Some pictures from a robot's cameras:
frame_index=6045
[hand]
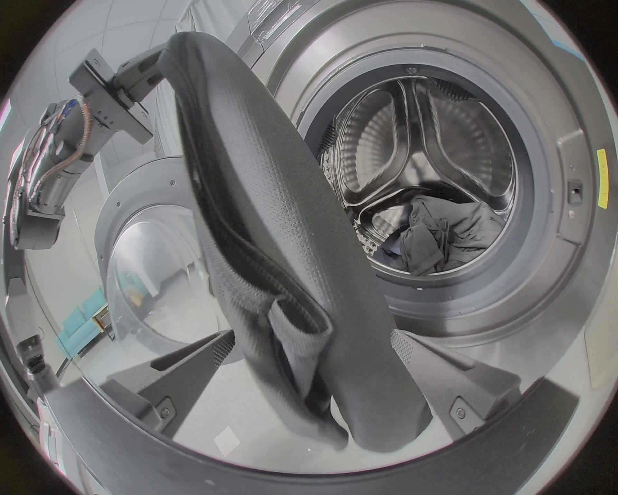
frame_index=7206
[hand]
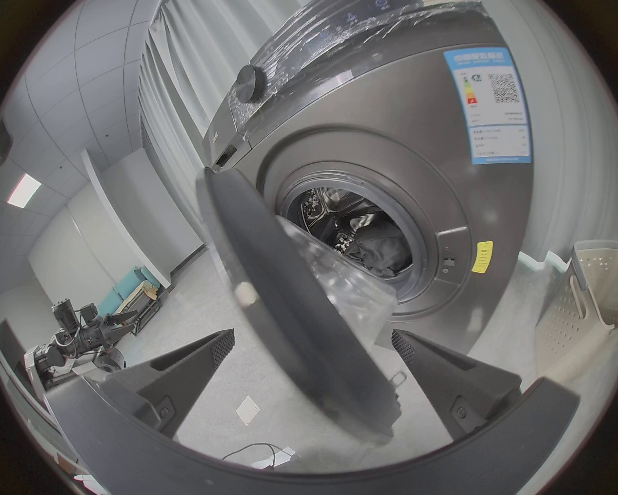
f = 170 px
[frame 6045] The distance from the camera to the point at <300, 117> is 175 mm.
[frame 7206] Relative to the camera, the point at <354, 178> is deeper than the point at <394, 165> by 41 mm.
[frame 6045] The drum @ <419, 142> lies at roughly 298 mm from the camera.
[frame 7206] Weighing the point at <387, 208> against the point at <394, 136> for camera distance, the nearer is the point at <394, 136>.
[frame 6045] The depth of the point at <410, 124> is 292 mm.
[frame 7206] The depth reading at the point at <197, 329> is 1124 mm.
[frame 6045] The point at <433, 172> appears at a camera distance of 313 mm.
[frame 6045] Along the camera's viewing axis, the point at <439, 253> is 234 mm out.
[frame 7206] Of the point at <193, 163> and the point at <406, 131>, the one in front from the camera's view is the point at <406, 131>.
